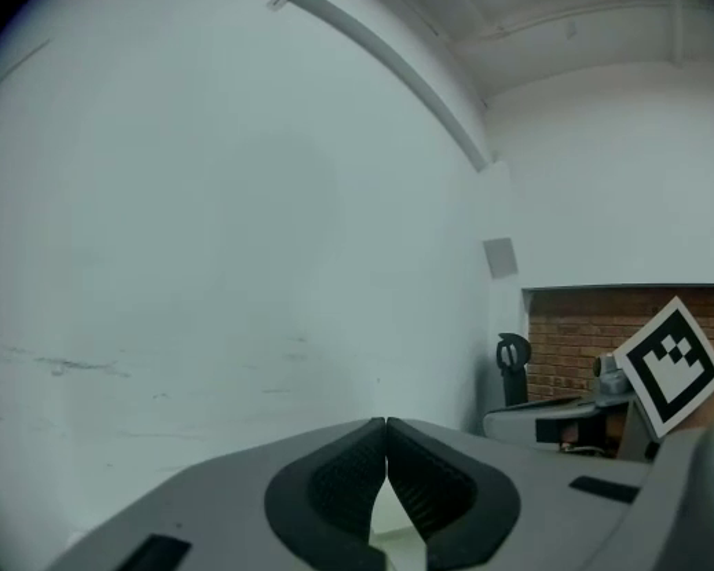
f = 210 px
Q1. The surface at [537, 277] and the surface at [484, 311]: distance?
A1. 352 mm

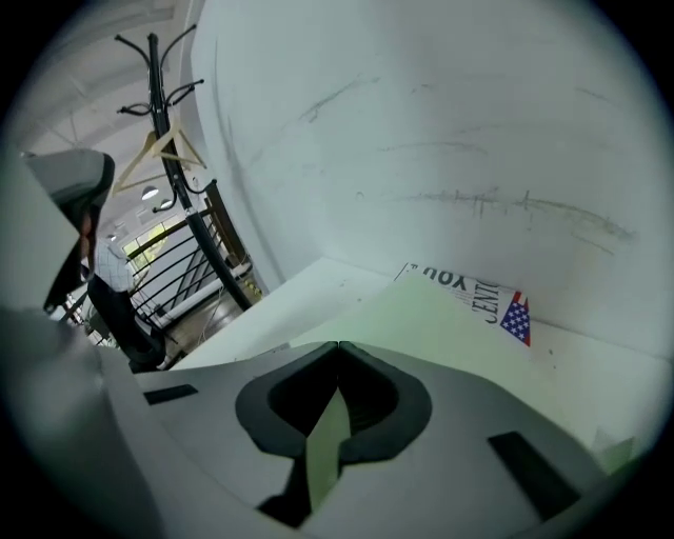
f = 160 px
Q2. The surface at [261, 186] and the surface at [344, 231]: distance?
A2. 336 mm

